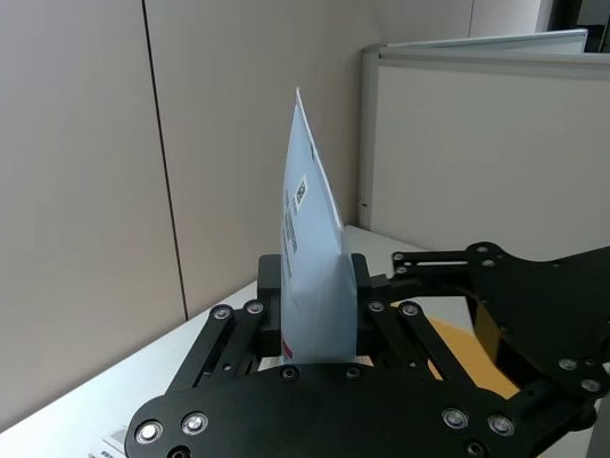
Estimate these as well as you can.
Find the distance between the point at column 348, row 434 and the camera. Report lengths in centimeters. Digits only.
10.9
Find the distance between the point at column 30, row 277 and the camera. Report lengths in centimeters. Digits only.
48.1
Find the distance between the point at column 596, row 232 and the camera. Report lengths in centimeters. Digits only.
71.9
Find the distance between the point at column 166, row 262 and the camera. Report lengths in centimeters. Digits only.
64.5
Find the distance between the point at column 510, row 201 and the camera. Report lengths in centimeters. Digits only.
79.1
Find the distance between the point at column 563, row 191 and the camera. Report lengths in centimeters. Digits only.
72.8
